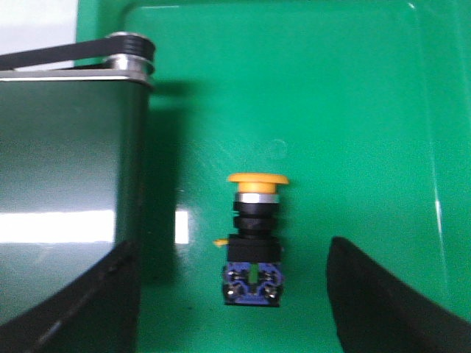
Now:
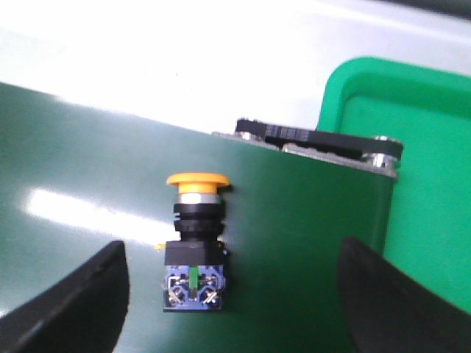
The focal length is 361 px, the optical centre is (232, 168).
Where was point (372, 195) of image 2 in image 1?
[117, 107]
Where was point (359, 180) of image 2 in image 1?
[99, 93]
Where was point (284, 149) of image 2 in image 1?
[1, 78]
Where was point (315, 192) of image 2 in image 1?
[46, 120]
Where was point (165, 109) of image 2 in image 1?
out of view
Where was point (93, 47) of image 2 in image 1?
out of view
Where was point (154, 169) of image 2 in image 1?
out of view
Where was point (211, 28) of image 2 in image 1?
out of view
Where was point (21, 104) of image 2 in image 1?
out of view
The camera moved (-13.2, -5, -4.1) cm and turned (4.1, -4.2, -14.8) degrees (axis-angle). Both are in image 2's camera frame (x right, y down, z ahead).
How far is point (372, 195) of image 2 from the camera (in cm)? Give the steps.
Match in image 1: (117, 107)
Lens distortion: small
Corrected for the turn = (117, 107) rotated by (-4.1, 4.2, 14.8) degrees = (162, 111)
Disparity in x = 162 - 372 = -210 px
Pixels from centre = 162 - 232 = -70 px
Depth = (focal length * move right - pixels from centre * move ahead) / disparity = (361 * (-13.2) - (-70) * (-4.1)) / (-210) = (-4765.2 - 287) / (-210) = -5052.2 / (-210) = 24.1 cm
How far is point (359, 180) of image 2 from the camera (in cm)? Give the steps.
Match in image 1: (99, 93)
Lens distortion: small
Corrected for the turn = (99, 93) rotated by (-4.1, 4.2, 14.8) degrees = (149, 94)
Disparity in x = 149 - 359 = -210 px
Pixels from centre = 149 - 232 = -83 px
Depth = (focal length * move right - pixels from centre * move ahead) / disparity = (361 * (-13.2) - (-83) * (-4.1)) / (-210) = (-4765.2 - 340.3) / (-210) = -5105.5 / (-210) = 24.3 cm
